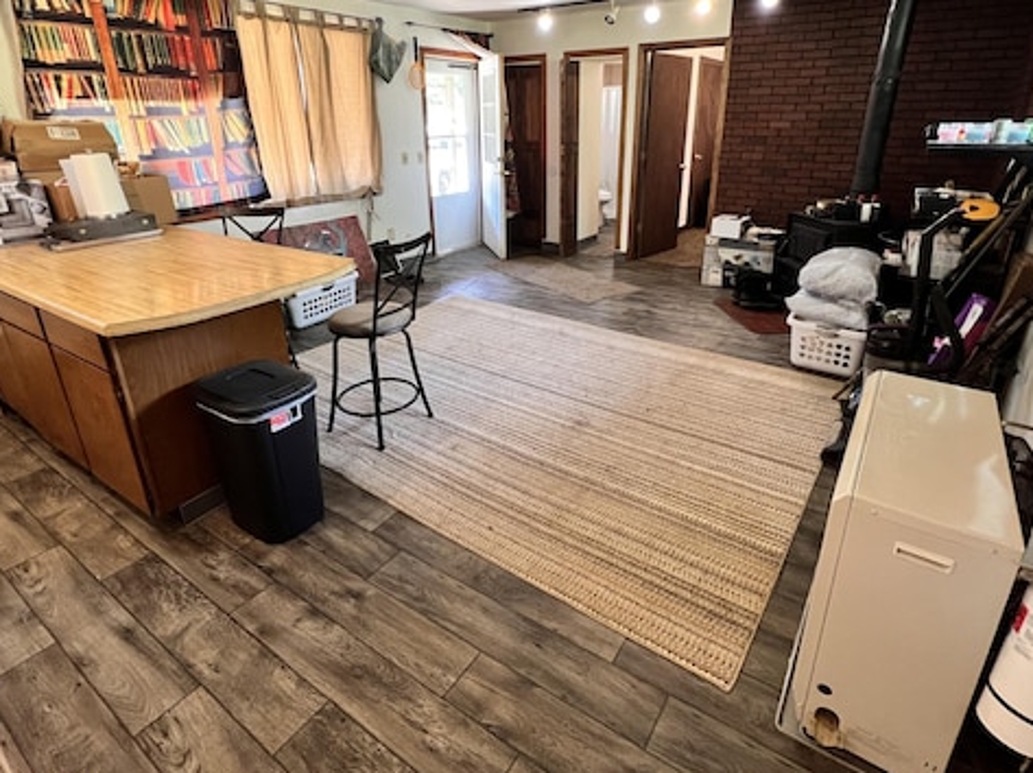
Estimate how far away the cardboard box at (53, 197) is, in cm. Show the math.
Opposite edges: (39, 171), (75, 219)
True size ~ 31.9 cm
Size in the image = sqrt((75 - 39)**2 + (219 - 171)**2) = 60 px
Focal length ~ 540 px
Distance from the camera = focal length * true size / size in the image = 540 * 31.9 / 60 = 287.1 cm
